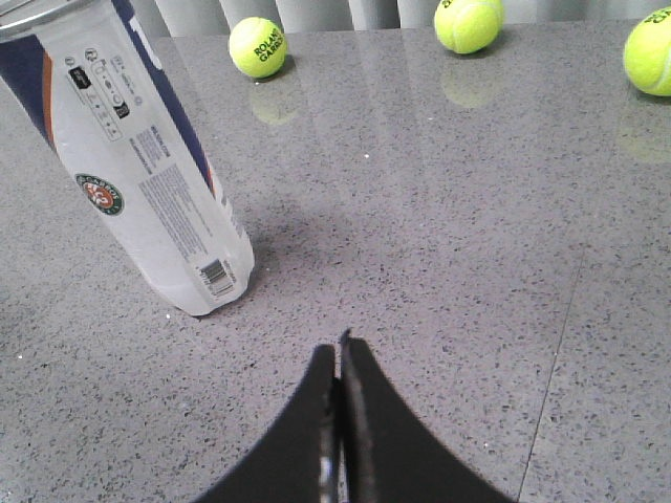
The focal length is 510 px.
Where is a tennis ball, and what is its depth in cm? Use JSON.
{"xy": [257, 44], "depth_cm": 58.3}
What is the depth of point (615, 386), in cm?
24.2
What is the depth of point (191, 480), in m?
0.264
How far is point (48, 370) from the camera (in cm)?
35.1
